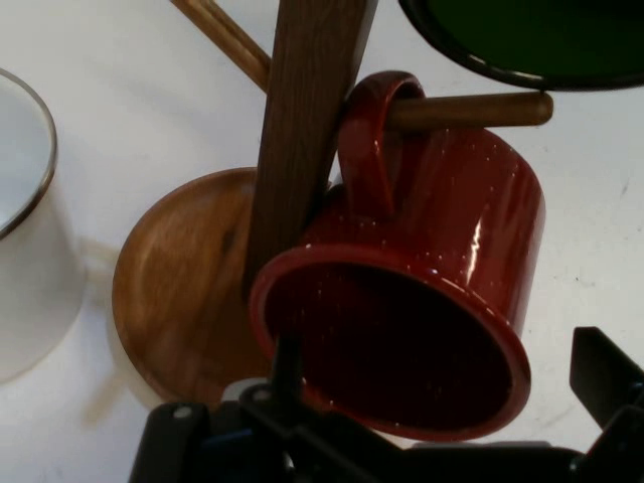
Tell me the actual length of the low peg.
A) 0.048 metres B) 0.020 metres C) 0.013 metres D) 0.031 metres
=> A
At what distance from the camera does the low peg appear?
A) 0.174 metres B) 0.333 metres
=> A
